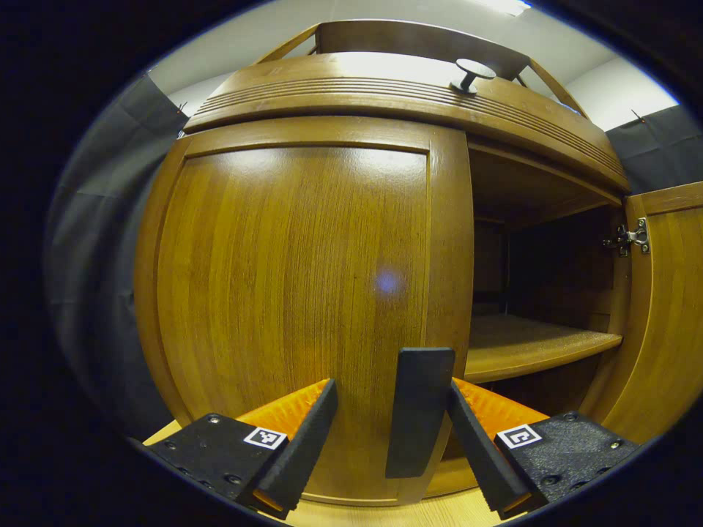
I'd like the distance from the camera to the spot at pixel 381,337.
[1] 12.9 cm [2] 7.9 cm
1
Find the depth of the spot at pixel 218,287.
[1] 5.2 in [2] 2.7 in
1
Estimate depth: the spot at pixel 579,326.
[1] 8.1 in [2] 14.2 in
1
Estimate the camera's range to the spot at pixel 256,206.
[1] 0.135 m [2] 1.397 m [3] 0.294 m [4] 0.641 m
1
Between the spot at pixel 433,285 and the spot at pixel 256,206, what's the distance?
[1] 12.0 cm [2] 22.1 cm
1
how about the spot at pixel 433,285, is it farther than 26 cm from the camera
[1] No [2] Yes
1
